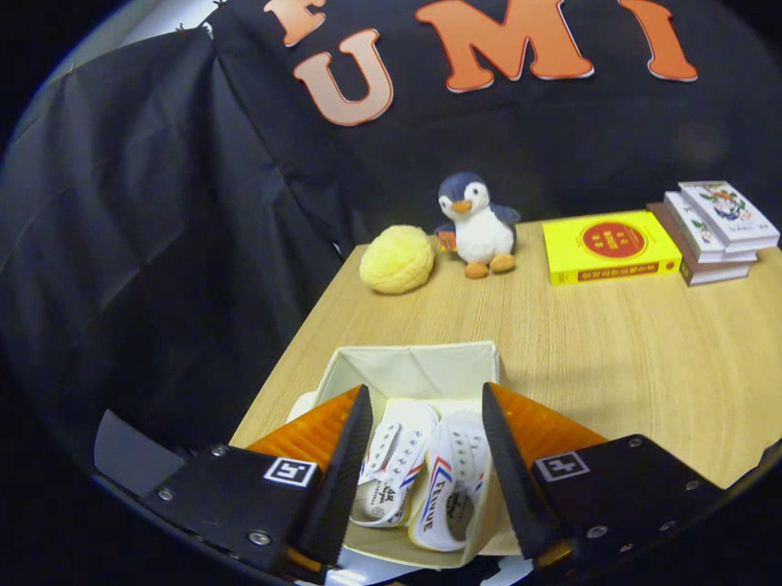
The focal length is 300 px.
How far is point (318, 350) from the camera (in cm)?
61.2
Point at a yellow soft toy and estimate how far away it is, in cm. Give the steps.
Location: (398, 256)
Edge pixels: (361, 259), (434, 259)
Apparent size = 434 - 361 = 73 px
Physical size ≈ 15.3 cm
Distance = focal length × physical size / apparent size = 300 × 15.3 / 73 = 62.9 cm
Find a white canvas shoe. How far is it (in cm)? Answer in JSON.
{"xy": [390, 470], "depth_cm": 27.3}
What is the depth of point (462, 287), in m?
0.612
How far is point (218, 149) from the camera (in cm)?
79.3
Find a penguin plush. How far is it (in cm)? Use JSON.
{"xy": [484, 221], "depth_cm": 58.5}
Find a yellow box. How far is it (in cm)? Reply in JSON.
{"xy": [607, 246], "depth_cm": 50.9}
